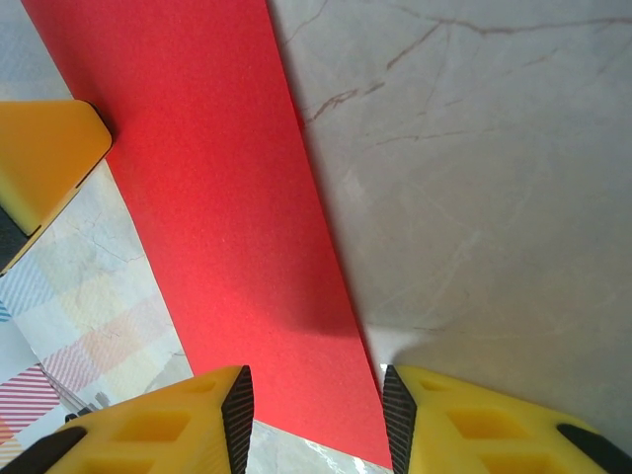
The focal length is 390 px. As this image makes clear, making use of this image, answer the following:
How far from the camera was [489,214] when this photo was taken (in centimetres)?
6.1

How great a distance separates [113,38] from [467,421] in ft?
0.404

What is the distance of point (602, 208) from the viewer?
5.1 centimetres

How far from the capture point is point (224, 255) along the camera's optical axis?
115mm

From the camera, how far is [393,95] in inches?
2.44

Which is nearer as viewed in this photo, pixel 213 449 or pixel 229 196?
pixel 213 449

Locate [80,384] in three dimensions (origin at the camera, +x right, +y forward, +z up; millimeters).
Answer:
(-260, 433, -165)

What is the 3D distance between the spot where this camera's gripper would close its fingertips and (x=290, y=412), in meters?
0.048

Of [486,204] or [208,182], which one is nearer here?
[486,204]

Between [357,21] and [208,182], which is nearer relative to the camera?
[357,21]

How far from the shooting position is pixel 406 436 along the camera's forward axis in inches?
2.89

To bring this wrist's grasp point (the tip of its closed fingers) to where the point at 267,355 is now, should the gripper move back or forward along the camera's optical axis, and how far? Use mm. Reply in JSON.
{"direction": "forward", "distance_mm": 33}

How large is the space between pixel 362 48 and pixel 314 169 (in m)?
0.025

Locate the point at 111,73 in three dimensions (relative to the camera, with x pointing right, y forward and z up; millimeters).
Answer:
(-58, 111, 48)

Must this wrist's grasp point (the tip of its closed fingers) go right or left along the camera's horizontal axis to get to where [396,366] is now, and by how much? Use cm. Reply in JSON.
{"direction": "right", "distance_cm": 1.7}

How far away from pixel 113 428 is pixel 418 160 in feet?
0.218

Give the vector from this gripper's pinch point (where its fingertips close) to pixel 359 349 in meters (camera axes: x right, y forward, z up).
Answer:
(0.010, 0.002, 0.008)

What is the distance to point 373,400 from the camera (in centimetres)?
10.0

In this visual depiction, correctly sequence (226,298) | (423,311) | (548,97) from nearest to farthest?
(548,97), (423,311), (226,298)

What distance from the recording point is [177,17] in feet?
0.277

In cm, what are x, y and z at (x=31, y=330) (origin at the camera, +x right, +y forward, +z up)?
(-36.8, 50.5, -12.1)

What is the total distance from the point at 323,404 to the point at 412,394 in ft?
0.170

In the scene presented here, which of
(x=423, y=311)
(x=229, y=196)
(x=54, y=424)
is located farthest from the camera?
(x=54, y=424)

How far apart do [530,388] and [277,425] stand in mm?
101

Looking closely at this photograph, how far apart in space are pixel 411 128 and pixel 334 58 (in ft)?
0.059

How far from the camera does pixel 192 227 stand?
0.120m

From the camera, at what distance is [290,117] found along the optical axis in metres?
0.077
